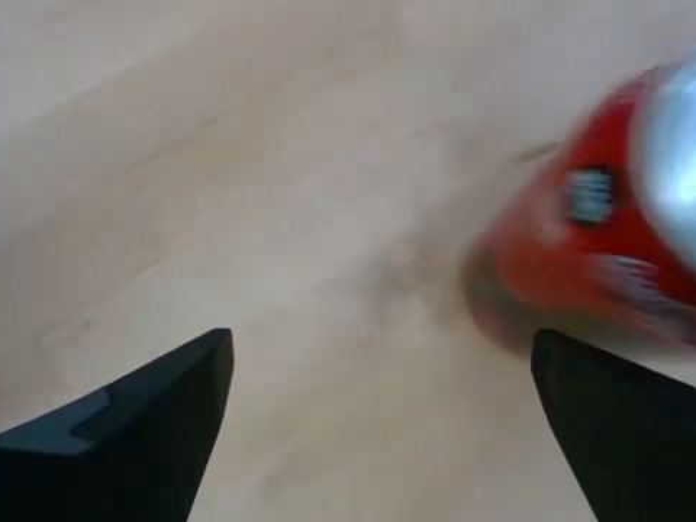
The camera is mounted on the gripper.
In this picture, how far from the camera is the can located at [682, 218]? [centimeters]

8.7 cm or so.

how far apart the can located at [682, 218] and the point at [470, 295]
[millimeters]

About 120 mm apart.

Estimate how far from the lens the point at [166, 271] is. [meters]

Roughly 0.210 m from the viewpoint.

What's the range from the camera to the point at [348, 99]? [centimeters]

Maybe 22.5 cm.

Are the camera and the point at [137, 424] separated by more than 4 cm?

Yep.

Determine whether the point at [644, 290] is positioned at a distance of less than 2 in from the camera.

Nope.

